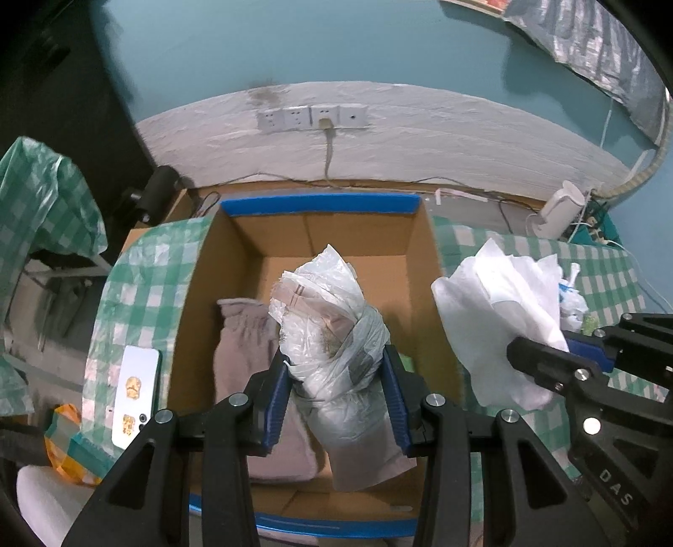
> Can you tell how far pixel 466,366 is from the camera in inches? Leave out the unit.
4.6
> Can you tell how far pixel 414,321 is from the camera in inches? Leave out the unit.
11.4
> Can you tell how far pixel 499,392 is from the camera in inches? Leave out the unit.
4.1
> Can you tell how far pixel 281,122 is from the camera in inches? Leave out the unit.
27.1
